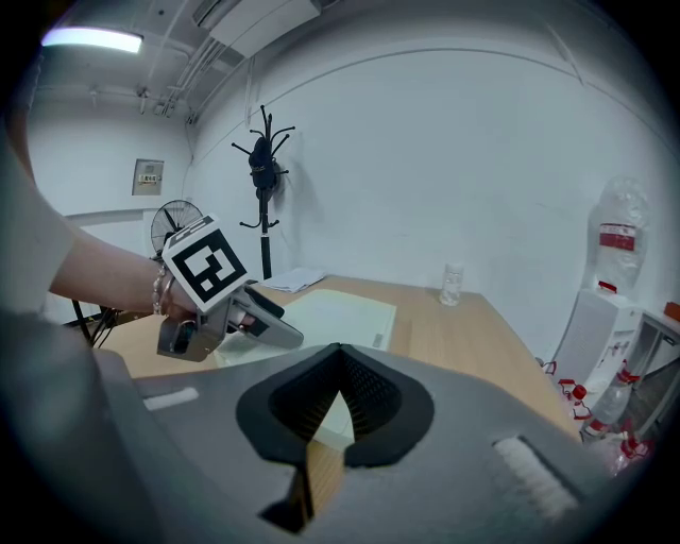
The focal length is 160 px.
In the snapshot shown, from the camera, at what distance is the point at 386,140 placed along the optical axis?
643 millimetres

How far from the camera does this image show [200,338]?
0.454ft

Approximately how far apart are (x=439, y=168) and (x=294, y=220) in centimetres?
83.2

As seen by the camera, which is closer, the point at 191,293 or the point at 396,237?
the point at 191,293

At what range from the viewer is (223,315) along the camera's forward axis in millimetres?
140

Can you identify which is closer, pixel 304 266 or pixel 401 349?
pixel 401 349

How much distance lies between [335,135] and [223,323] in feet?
3.292

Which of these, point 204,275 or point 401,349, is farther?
point 401,349

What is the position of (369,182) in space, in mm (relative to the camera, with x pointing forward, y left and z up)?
(724, -142, 414)

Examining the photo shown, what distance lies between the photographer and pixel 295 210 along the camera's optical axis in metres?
0.953

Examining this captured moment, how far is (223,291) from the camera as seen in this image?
13.1cm

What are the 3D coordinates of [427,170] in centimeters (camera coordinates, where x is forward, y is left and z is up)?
(59.4, -38.5, 42.6)

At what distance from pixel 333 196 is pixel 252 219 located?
74.8cm

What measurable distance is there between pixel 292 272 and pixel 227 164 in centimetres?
143.2

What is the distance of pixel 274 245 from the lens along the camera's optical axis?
1.090 metres

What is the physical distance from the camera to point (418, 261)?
68.7cm

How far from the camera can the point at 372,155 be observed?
27.14 inches
